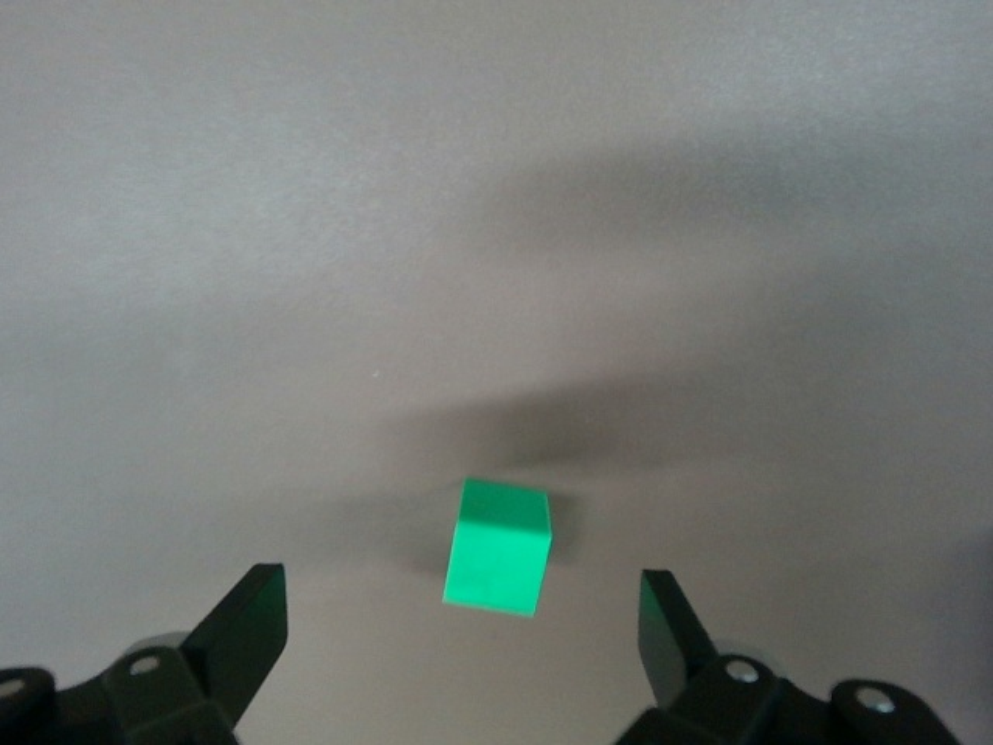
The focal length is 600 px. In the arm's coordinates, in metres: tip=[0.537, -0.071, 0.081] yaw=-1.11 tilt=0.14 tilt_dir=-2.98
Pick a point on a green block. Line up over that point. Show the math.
Green block: pixel (501, 544)
Going straight down, the gripper lands at: (481, 501)
Gap right in the image ~ 0.008 m
Gap up in the image ~ -0.012 m
Image right, in the arm's axes = (cos(yaw), sin(yaw)) = (cos(-1.11), sin(-1.11)) = (0.445, -0.896)
Image up, in the arm's axes = (-sin(yaw), cos(yaw)) = (0.896, 0.445)
Move = gap right * image right + gap up * image up = 0.008 * (0.445, -0.896) + (-0.012) * (0.896, 0.445) = (-0.007, -0.013) m
New position = tip + move = (0.537, -0.071) + (-0.007, -0.013) = (0.530, -0.084) m
Distance to move = sqrt((-0.007)**2 + (-0.013)**2) = 0.015 m
Lined up before the move (within 0.02 m)? 0.015 < 0.02, so yes
